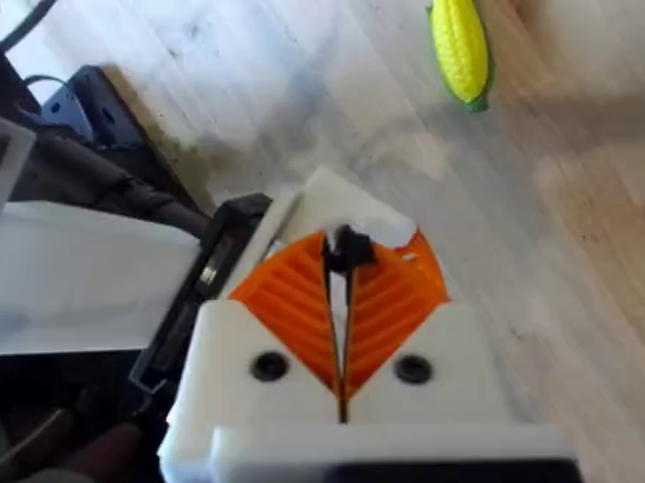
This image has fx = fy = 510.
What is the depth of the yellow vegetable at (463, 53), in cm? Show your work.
Actual size ≈ 3.3 cm
Edge pixels: (438, 59), (487, 49)
Size in the image = √((487 - 438)² + (59 - 49)²) = 50 px
Depth = focal length · actual size / size in the image = 510 · 3.3 / 50 = 33.7 cm
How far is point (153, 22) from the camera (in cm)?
42.2
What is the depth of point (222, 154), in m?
0.428
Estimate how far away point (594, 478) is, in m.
0.408
